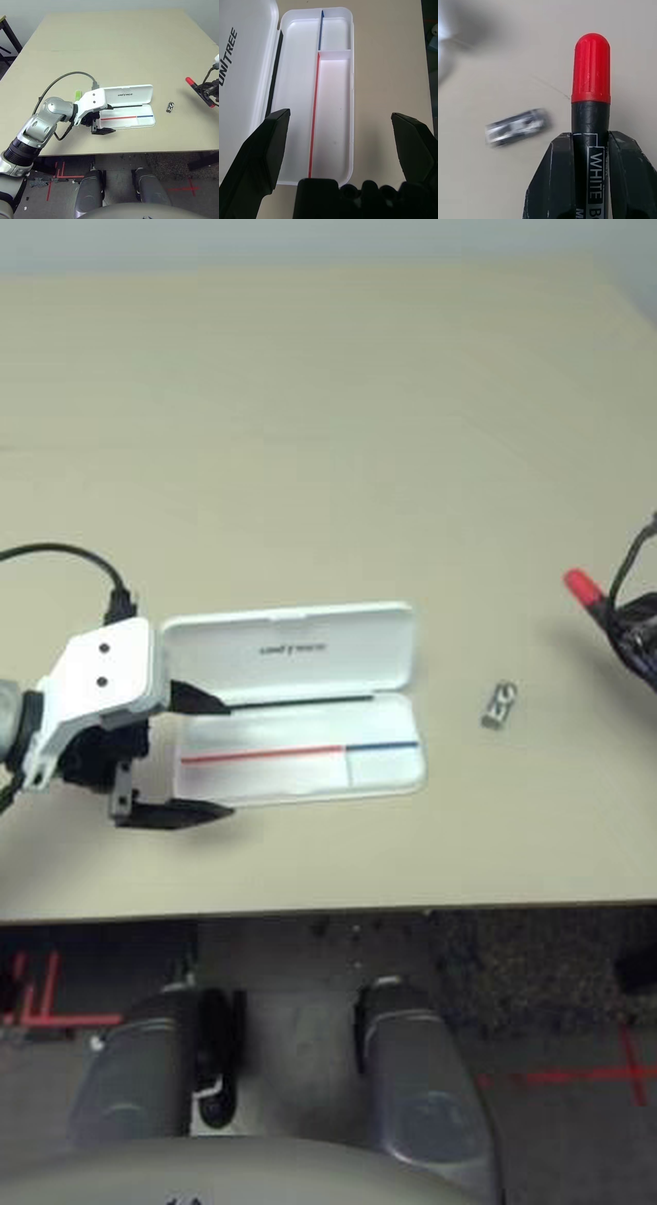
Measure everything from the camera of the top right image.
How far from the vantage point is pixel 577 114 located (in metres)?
0.124

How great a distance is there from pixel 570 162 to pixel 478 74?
0.153 meters

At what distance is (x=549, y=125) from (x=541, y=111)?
0.51 inches

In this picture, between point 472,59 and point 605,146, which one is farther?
point 472,59

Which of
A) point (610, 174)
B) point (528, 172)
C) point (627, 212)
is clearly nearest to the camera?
point (627, 212)

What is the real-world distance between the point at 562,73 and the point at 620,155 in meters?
0.139

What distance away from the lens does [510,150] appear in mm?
211

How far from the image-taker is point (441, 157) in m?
0.209

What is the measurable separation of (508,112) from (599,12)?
0.120 m

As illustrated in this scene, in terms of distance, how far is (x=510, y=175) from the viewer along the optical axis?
206 millimetres

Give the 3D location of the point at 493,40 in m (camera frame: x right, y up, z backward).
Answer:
(-0.044, 0.057, -0.235)

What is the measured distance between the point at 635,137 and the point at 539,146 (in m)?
0.077

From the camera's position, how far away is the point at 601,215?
0.369 ft

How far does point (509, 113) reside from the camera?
21.9 cm

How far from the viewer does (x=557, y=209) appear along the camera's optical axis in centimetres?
7.8

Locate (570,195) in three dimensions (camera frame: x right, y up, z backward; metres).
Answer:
(0.007, -0.027, -0.082)

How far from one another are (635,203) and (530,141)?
0.140 metres

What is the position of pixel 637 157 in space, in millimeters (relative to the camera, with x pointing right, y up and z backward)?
(32, -17, -95)

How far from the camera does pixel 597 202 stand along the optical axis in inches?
4.44

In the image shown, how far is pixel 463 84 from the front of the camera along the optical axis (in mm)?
224

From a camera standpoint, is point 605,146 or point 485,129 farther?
point 485,129

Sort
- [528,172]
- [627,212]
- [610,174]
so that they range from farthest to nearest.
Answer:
[528,172] > [610,174] > [627,212]
